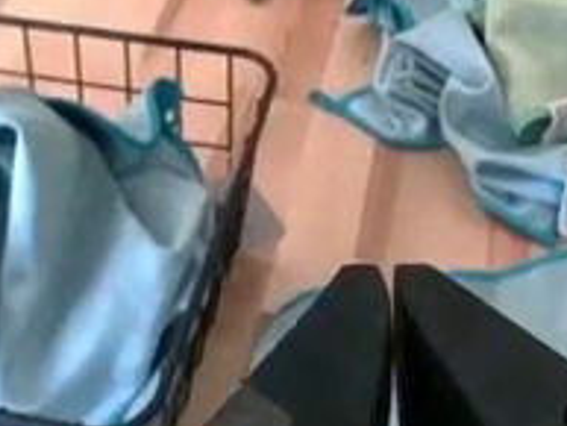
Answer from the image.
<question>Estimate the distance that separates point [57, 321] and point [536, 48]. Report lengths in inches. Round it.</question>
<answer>The distance is about 13 in.</answer>
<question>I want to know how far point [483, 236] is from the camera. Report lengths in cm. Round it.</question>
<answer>It's 56 cm away.</answer>
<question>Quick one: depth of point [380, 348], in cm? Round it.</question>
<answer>The camera is 8 cm from point [380, 348].</answer>
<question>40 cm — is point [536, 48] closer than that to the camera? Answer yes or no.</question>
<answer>no</answer>
